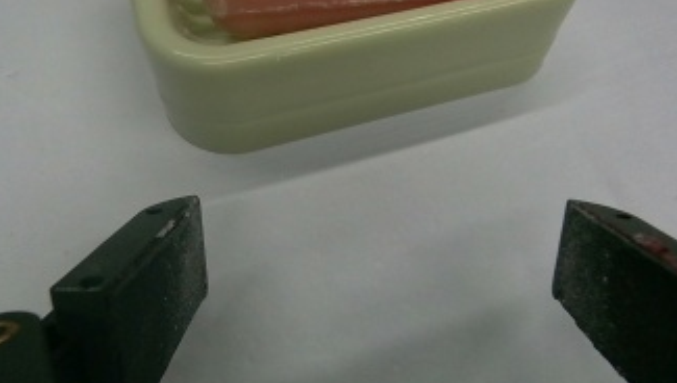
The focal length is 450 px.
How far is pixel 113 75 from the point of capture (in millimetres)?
137

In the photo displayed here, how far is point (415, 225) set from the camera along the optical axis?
0.121 m

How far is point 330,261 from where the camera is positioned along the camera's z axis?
11.5 centimetres

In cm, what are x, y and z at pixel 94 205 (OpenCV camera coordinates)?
(-6.4, 0.4, 11.8)

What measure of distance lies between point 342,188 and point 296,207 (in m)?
0.014

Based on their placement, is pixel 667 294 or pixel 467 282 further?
pixel 467 282

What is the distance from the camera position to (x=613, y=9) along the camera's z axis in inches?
6.46

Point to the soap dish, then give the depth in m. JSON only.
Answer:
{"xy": [363, 73], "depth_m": 0.116}

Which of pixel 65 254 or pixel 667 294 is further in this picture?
pixel 65 254

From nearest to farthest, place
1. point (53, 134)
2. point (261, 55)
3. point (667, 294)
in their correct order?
1. point (667, 294)
2. point (261, 55)
3. point (53, 134)

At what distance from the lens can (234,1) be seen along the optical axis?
4.19 inches

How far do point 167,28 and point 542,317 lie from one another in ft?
0.374

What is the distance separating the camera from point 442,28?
0.370ft

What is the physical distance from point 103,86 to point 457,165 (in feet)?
0.353

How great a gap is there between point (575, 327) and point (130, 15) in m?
0.161

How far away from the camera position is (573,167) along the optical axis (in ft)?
0.434

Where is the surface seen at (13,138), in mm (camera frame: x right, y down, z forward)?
(-91, -15, 125)

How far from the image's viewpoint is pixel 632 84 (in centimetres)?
14.8
